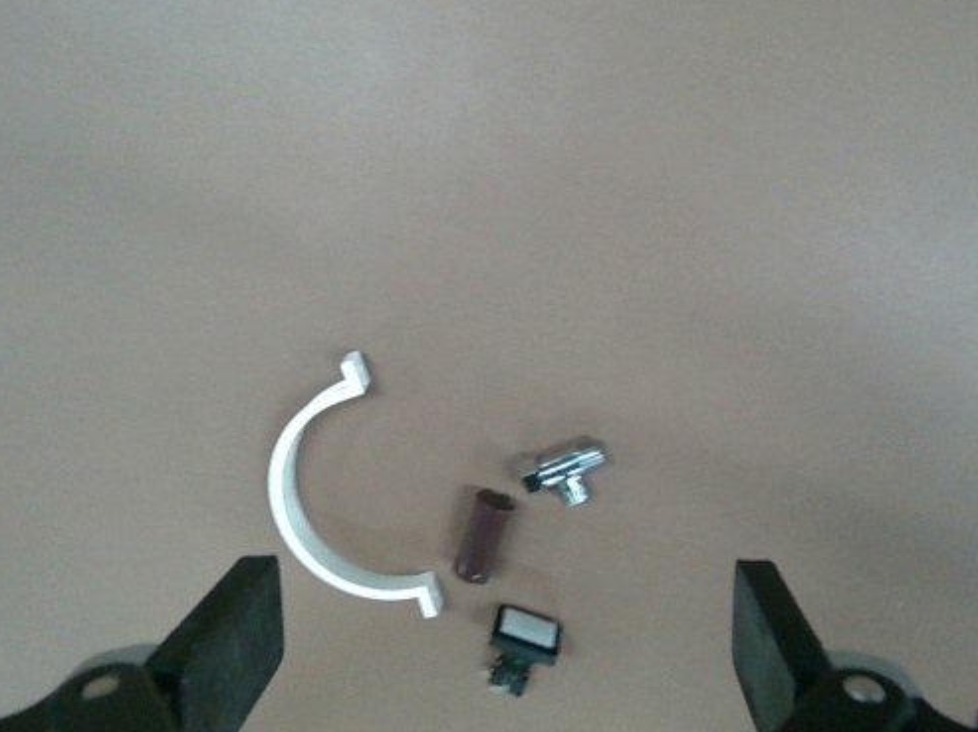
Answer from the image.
If the end effector travels 69 cm straight along where it's pointed, does it stop short of the dark cylinder?
1. Yes
2. No
Answer:
2.
How much left-right adjustment before the fingers are lined up with the dark cylinder?
1. right: 5 cm
2. left: 5 cm
Answer:
2.
